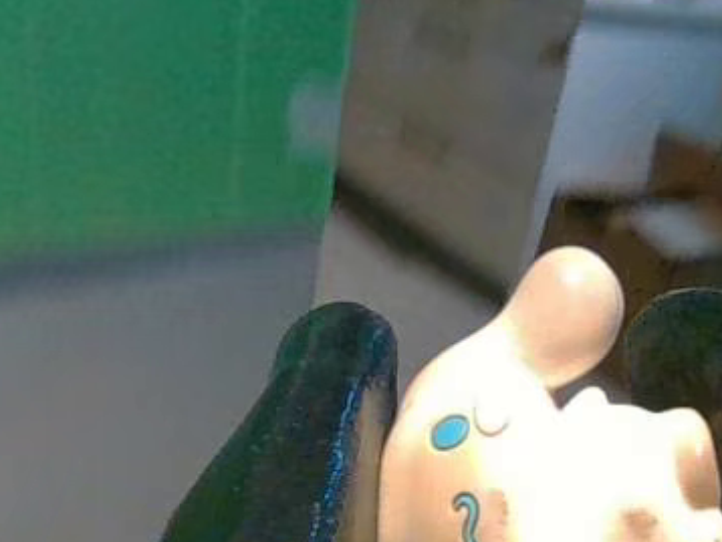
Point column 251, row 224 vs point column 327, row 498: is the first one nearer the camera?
no

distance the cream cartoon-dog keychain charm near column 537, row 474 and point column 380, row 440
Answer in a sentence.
The actual distance between the cream cartoon-dog keychain charm near column 537, row 474 and point column 380, row 440 is close to 15 millimeters.

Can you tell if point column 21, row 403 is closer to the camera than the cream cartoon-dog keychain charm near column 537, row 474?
no

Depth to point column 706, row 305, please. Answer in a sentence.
The distance between the lens and point column 706, row 305 is 87 millimeters.

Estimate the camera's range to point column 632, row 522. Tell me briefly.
Point column 632, row 522 is at a depth of 71 millimeters.

